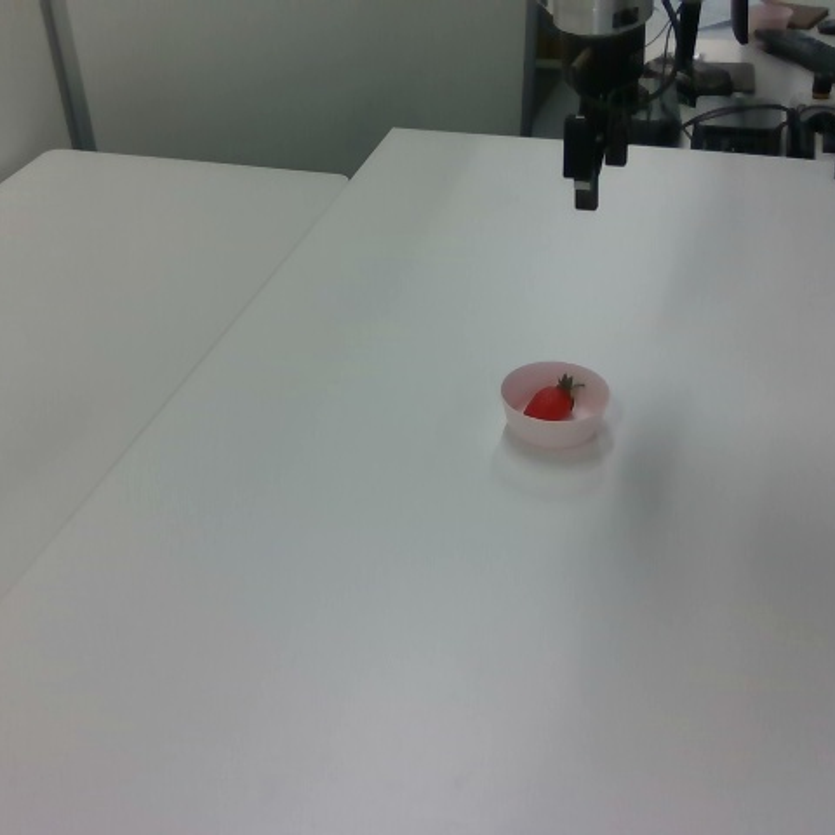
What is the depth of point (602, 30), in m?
0.927
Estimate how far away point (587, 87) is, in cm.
97.1
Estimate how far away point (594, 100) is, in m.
0.976
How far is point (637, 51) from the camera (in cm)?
95.6
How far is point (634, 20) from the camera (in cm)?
91.5
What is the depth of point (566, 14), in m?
0.937
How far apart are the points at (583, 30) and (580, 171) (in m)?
0.125
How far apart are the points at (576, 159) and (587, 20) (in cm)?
13.1
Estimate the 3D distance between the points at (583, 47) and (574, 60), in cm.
1.4
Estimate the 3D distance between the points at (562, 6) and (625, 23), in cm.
5.7
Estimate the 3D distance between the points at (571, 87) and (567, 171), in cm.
7.6
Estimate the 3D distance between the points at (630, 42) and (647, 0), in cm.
3.6
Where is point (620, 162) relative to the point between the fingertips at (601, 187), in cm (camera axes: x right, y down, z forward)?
2.5, -3.0, 2.1
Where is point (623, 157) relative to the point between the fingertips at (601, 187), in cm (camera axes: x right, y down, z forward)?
2.7, -3.4, 1.6
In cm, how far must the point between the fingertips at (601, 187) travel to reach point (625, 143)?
5.3
